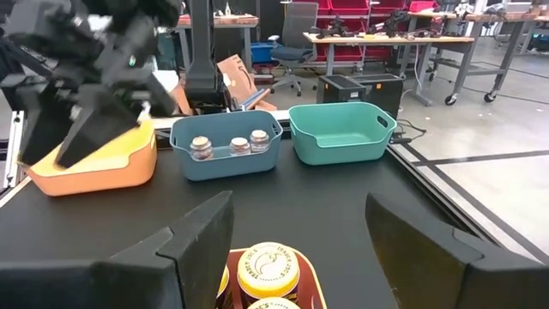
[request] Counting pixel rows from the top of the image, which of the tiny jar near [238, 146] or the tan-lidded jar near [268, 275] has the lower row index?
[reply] The tiny jar.
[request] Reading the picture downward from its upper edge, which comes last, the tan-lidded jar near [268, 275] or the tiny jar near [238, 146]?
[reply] The tan-lidded jar.
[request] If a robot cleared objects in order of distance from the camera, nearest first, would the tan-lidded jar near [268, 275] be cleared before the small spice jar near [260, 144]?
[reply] Yes.
